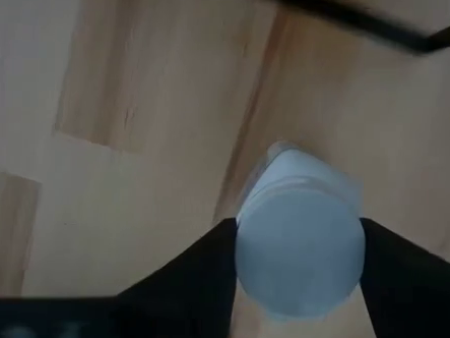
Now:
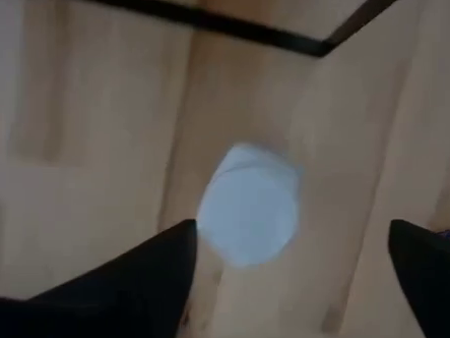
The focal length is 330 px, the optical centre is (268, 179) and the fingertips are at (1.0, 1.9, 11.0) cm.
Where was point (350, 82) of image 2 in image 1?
out of view
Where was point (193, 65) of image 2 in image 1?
[273, 49]
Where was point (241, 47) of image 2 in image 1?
[332, 32]
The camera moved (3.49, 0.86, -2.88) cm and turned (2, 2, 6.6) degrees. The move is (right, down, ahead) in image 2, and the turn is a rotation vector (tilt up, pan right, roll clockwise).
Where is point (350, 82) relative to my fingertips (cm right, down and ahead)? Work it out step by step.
Match in image 1: out of view, so can't triangulate
Depth by eye ≈ 21.1 cm
Right of the camera = (x - centre x) * depth / focal length = (350 - 268) * 21.1 / 330 = 5.2 cm
Down from the camera = (y - centre y) * depth / focal length = (82 - 179) * 21.1 / 330 = -6.2 cm
Offset = (right, down, depth) - fingertips = (5.2, -6.2, 21.1) - (1.0, 1.9, 11.0) = (4.2, -8.1, 10.1) cm
Between the fingers? no
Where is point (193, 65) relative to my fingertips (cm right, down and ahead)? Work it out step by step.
Match in image 1: (273, 49)
Lens distortion: small
Without the rotation = (273, 49) rotated by (-2, -2, -6.6) degrees = (247, 63)
Disparity in x = 247 - 193 = 54 px
Pixels from centre = 247 - 268 = -21 px
Depth = (focal length * move right - pixels from centre * move ahead) / disparity = (330 * 3.49 - (-21) * (-2.88)) / 54 = (1151.7 - 60.48) / 54 = 1091.22 / 54 = 20.2 cm
Right of the camera = (x - centre x) * depth / focal length = (193 - 268) * 20.2 / 330 = -4.6 cm
Down from the camera = (y - centre y) * depth / focal length = (65 - 179) * 20.2 / 330 = -7.0 cm
Offset = (right, down, depth) - fingertips = (-4.6, -7.0, 20.2) - (1.0, 1.9, 11.0) = (-5.6, -8.9, 9.2) cm
Between the fingers? no
